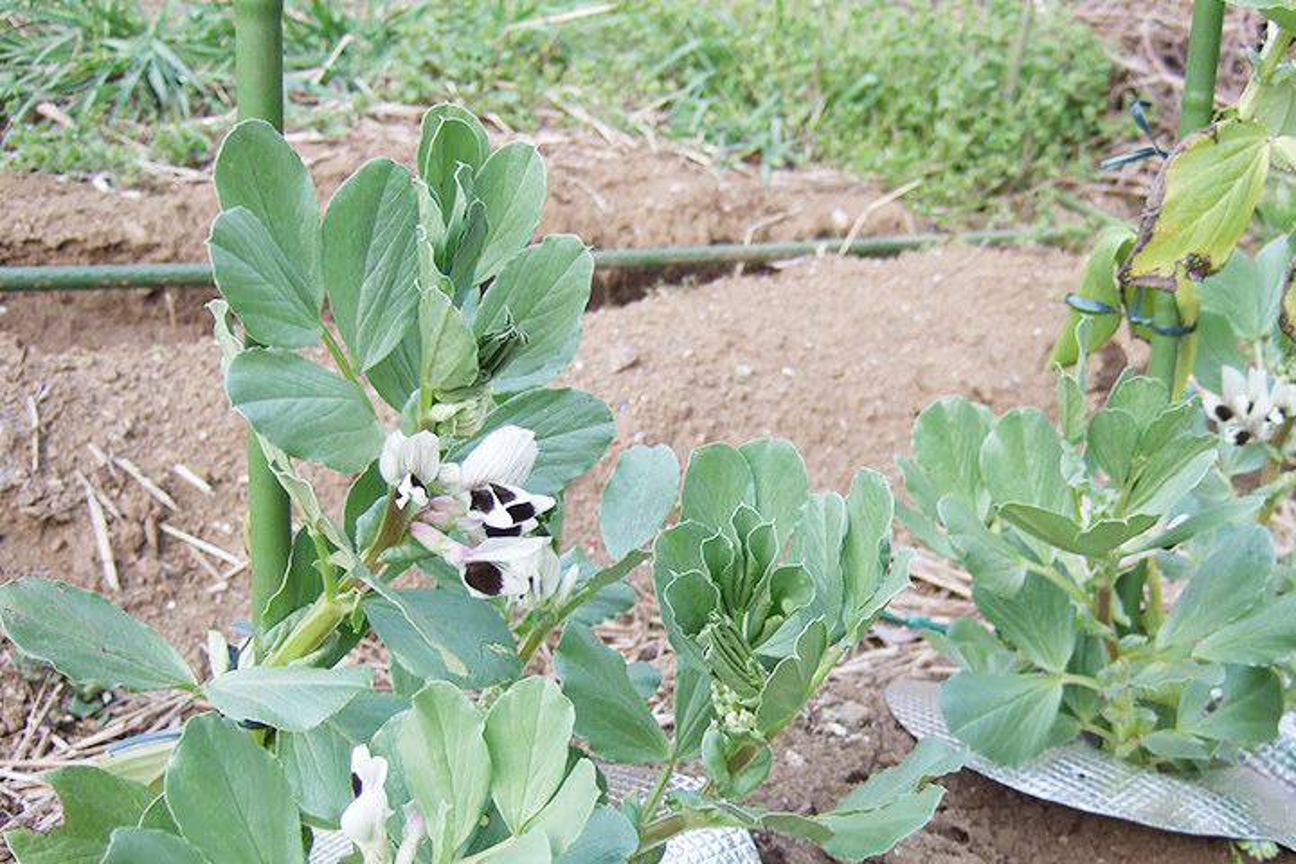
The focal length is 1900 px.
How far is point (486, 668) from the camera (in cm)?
73.6
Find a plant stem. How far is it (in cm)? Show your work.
Location: (1264, 72)
Endpoints: (1241, 117), (1284, 31)
Apparent size = √((1284 − 1241)² + (117 − 31)²) = 96 px
Real size ≈ 4.6 cm
Distance = focal length × real size ÷ apparent size = 1900 × 4.6 ÷ 96 = 91.0 cm
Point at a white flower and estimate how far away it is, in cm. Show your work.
Location: (485, 558)
Endpoints: (411, 533), (528, 571)
Apparent size = √((528 − 411)² + (571 − 533)²) = 123 px
Real size ≈ 4.6 cm
Distance = focal length × real size ÷ apparent size = 1900 × 4.6 ÷ 123 = 71.1 cm
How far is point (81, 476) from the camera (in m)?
1.25
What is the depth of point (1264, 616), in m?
0.96
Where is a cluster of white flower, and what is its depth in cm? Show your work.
Location: (479, 512)
Endpoints: (398, 432), (562, 598)
Apparent size = √((562 − 398)² + (598 − 432)²) = 233 px
Real size ≈ 8.7 cm
Distance = focal length × real size ÷ apparent size = 1900 × 8.7 ÷ 233 = 70.9 cm
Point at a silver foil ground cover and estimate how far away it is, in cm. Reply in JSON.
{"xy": [1232, 792], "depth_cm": 105.1}
